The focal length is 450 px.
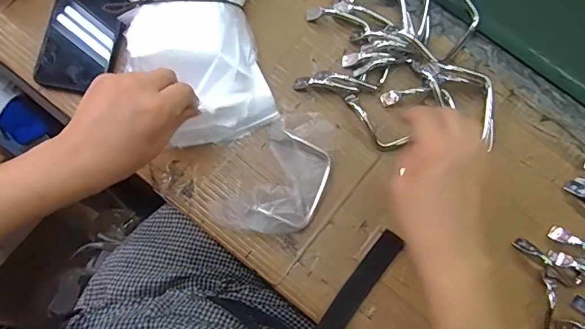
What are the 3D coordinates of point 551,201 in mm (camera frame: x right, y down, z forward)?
(269, 39, 467)

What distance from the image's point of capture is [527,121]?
48.0 cm

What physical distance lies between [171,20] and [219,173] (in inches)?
6.20

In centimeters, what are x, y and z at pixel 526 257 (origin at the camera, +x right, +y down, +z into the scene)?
(23.6, 9.4, 45.5)

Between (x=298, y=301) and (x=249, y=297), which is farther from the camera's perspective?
(x=249, y=297)

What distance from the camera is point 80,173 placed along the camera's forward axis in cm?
34.2

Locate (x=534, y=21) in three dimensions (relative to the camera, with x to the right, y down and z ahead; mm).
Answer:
(359, -213, 668)

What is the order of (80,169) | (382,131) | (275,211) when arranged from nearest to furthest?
1. (80,169)
2. (275,211)
3. (382,131)

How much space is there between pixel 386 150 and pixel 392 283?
133 millimetres

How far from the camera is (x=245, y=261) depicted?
17.77 inches

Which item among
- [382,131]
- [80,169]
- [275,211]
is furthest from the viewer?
[382,131]

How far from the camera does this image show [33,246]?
932mm

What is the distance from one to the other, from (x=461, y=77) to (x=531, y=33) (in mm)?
284

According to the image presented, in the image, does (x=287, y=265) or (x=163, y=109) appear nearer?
(x=163, y=109)

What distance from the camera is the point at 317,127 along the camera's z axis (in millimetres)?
465

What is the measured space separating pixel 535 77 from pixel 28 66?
1.808 feet

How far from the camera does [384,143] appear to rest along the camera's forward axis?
1.543 ft

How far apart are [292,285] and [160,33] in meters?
0.28

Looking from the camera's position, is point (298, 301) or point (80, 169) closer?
point (80, 169)

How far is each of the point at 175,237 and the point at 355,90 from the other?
26.3 cm

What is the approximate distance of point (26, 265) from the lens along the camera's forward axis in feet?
3.05

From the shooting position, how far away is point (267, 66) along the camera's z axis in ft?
1.61

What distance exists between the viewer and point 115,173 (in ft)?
1.18
